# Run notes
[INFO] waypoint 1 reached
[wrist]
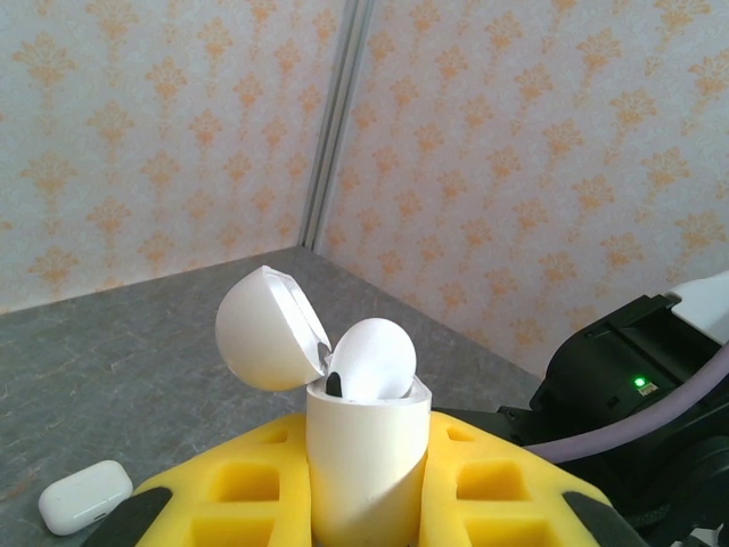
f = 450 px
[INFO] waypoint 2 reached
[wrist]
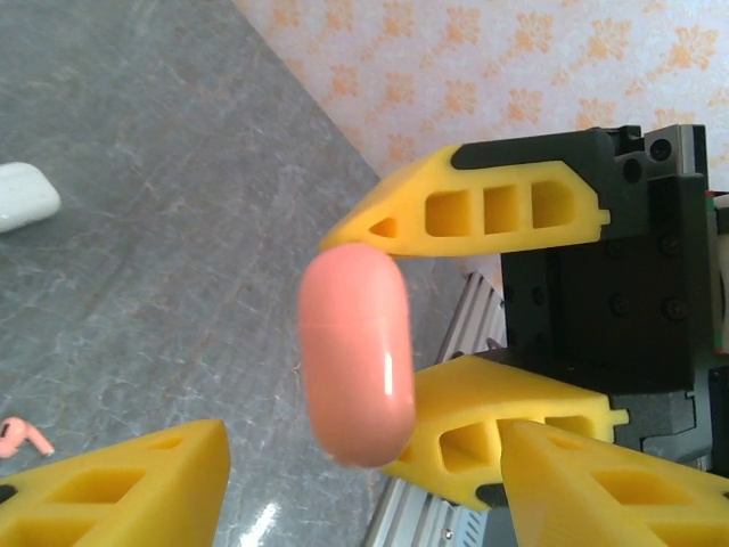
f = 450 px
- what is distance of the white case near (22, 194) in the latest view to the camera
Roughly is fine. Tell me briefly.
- The white case near (22, 194) in the latest view sits about 12 in away.
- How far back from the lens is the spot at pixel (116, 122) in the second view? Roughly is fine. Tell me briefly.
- Close to 17 in.
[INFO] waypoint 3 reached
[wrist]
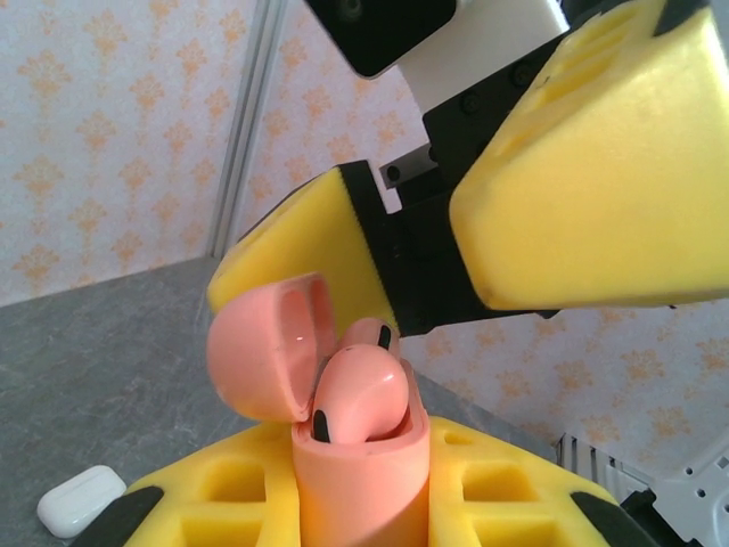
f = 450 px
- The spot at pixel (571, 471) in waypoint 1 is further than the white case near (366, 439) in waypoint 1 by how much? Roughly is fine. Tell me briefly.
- 5 in behind.
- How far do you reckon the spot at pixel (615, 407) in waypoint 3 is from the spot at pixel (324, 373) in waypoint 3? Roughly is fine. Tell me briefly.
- Roughly 29 in in a straight line.
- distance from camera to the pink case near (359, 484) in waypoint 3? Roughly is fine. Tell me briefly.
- It's about 2 in away.
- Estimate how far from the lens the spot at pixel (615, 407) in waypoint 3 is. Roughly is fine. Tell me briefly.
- It's 27 in away.
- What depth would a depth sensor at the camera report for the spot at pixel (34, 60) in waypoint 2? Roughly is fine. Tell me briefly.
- 16 in, roughly.
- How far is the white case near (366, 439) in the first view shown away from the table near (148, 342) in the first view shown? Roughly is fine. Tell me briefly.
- Approximately 22 in.
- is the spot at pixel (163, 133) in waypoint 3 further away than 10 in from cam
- Yes.
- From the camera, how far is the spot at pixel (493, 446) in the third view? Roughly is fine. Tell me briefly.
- Somewhere near 3 in.
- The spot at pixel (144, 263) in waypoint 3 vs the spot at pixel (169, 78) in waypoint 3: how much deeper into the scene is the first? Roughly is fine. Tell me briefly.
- 5 in, approximately.
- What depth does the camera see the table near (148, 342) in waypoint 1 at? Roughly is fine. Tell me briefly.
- The depth is 21 in.
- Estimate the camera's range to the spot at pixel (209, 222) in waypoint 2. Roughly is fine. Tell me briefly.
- The spot at pixel (209, 222) in waypoint 2 sits about 17 in away.
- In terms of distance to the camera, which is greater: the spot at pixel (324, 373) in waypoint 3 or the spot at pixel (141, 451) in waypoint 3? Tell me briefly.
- The spot at pixel (141, 451) in waypoint 3, by depth.
